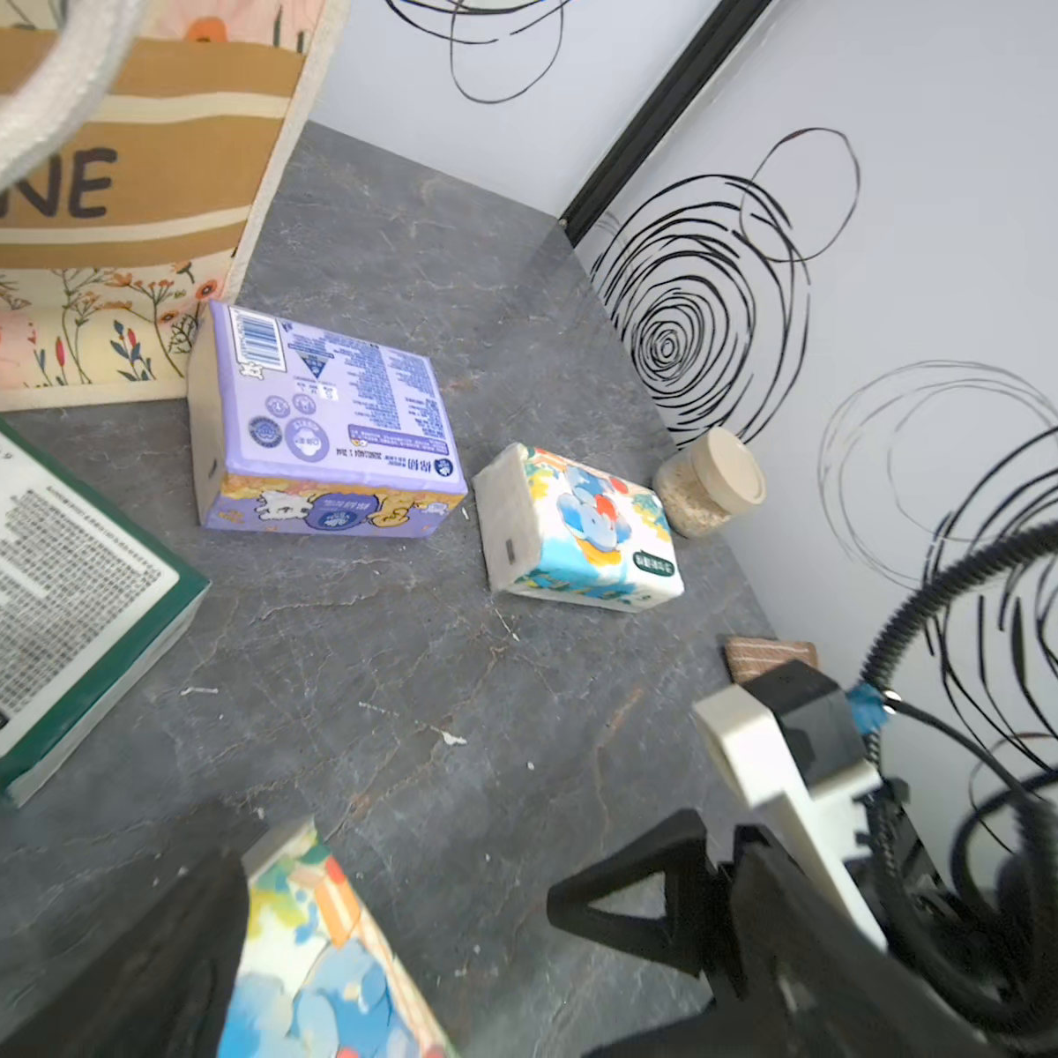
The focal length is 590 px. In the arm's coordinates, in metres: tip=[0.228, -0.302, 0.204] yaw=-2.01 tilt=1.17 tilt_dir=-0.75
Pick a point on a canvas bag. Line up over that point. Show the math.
Canvas bag: pixel (49, 295)
Spot straight below the gripper: (187, 930)
Offset right in the picture ≈ -0.127 m
Offset up in the picture ≈ 0.211 m
Picture right, in the arm's axes = (cos(yaw), sin(yaw)) = (cos(-2.01), sin(-2.01)) = (-0.425, -0.905)
Picture up, in the arm's axes = (-sin(yaw), cos(yaw)) = (0.905, -0.425)
Move = offset right · picture right + offset up · picture up = -0.127 · (-0.425, -0.905) + 0.211 · (0.905, -0.425) = (0.245, 0.025) m
New position = tip + move = (0.228, -0.302) + (0.245, 0.025) = (0.473, -0.277) m
Distance to move = √(0.245² + 0.025²) = 0.246 m
Lined up to begin with (within 0.02 m)? 0.246 ≥ 0.02, so no
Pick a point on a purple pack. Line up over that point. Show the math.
Purple pack: pixel (325, 450)
Spot straight below the gripper: (187, 930)
Offset right in the picture ≈ 0.000 m
Offset up in the picture ≈ 0.189 m
Picture right, in the arm's axes = (cos(yaw), sin(yaw)) = (cos(-2.01), sin(-2.01)) = (-0.425, -0.905)
Picture up, in the arm's axes = (-sin(yaw), cos(yaw)) = (0.905, -0.425)
Move = offset right · picture right + offset up · picture up = 0.000 · (-0.425, -0.905) + 0.189 · (0.905, -0.425) = (0.171, -0.080) m
New position = tip + move = (0.228, -0.302) + (0.171, -0.080) = (0.399, -0.382) m
Distance to move = √(0.171² + (-0.080)²) = 0.189 m
Lined up to begin with (within 0.02 m)? 0.189 ≥ 0.02, so no
